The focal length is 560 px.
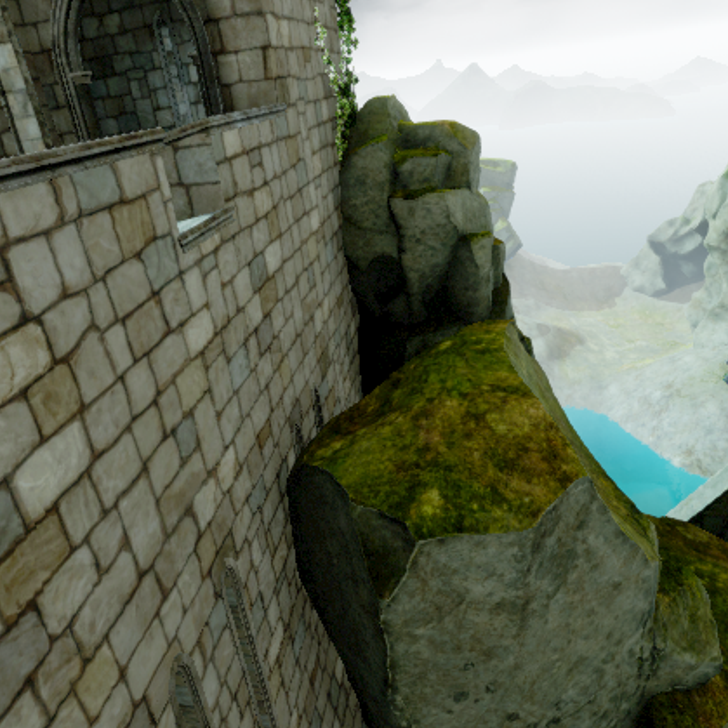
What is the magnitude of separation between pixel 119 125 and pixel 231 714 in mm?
10371

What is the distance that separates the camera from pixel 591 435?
6957cm

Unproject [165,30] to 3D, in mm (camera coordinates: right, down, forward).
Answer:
(-3785, -6355, 9826)

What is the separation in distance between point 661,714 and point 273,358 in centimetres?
593

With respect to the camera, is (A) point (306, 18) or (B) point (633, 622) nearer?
(B) point (633, 622)

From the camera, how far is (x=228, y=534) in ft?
17.5

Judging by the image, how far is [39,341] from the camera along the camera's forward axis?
2.96m

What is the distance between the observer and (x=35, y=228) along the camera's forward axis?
9.53ft

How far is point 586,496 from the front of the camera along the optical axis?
534cm

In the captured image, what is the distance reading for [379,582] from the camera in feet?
16.6

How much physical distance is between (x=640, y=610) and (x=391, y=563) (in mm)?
3067

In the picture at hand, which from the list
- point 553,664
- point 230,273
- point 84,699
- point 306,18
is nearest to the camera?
point 84,699

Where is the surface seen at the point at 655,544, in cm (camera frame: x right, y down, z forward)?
(338, 208, 699)

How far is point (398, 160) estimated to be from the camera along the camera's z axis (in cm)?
931

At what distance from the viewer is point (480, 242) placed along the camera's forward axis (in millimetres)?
9231

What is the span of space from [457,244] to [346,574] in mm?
5817

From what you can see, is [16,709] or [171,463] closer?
[16,709]

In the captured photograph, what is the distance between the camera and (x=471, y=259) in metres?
9.32

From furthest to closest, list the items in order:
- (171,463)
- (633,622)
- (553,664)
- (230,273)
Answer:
1. (633,622)
2. (553,664)
3. (230,273)
4. (171,463)

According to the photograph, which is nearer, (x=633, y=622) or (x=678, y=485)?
(x=633, y=622)

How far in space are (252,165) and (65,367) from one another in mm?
3521

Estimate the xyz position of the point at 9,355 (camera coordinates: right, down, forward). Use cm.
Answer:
(-185, -5, 277)

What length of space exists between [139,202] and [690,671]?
25.1 ft
